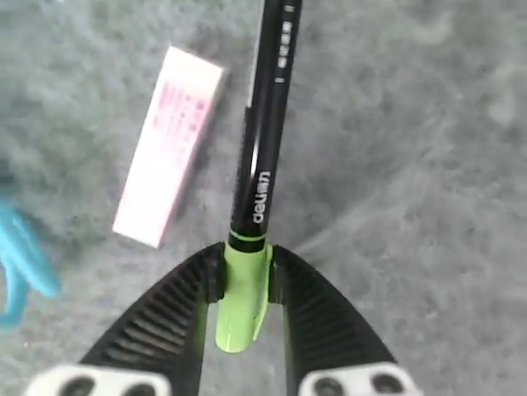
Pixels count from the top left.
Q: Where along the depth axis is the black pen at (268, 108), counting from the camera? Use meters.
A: 0.100 m from the camera.
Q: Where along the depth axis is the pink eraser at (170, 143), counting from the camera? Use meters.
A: 0.111 m from the camera.
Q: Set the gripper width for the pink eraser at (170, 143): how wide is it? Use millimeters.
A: My estimate is 17 mm.
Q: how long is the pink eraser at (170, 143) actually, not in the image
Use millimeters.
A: Approximately 60 mm.
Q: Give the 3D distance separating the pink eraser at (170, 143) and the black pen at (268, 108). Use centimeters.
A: Close to 3.3 cm.
